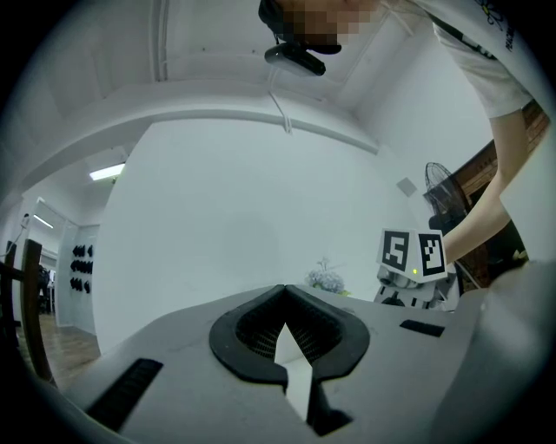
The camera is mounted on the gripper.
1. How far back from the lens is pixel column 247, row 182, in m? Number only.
0.568
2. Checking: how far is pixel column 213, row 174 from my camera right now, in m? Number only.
0.537
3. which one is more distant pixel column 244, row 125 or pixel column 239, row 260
pixel column 244, row 125
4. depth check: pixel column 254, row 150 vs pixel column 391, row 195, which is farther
pixel column 391, row 195
